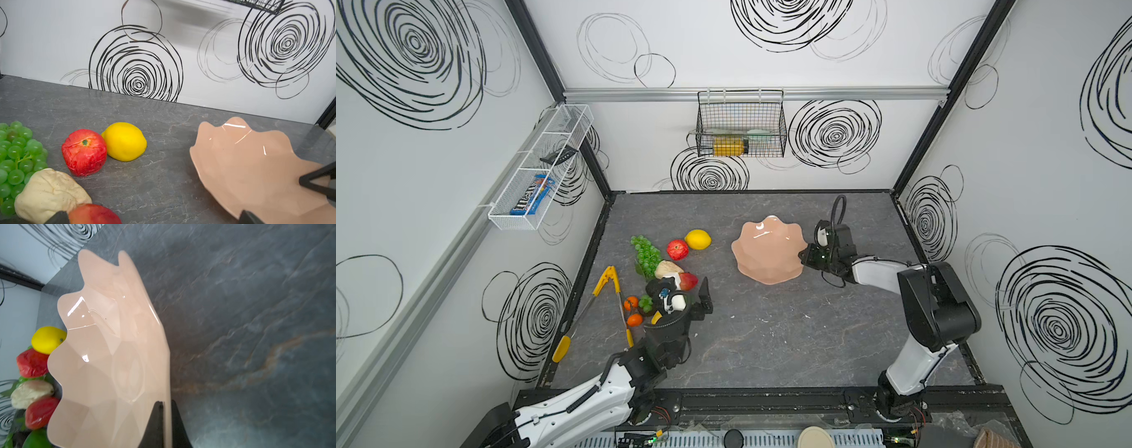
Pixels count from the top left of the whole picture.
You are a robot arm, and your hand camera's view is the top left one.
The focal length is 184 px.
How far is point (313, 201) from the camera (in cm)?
31.8
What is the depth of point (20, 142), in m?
0.294
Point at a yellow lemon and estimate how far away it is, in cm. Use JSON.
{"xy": [124, 141], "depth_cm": 33.9}
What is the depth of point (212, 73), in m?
0.635
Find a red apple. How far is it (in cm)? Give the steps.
Location: (84, 152)
Edge pixels: (76, 130), (94, 172)
Size in the image = √((94 - 76)² + (172 - 130)²) = 46 px
Real size ≈ 7.0 cm
Distance from the camera = focal length · real size / size in the image = 184 · 7.0 / 46 = 28.0 cm
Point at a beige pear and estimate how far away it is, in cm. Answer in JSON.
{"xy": [49, 197], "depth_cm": 21.6}
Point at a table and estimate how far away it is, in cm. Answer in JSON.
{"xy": [149, 117], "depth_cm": 51.1}
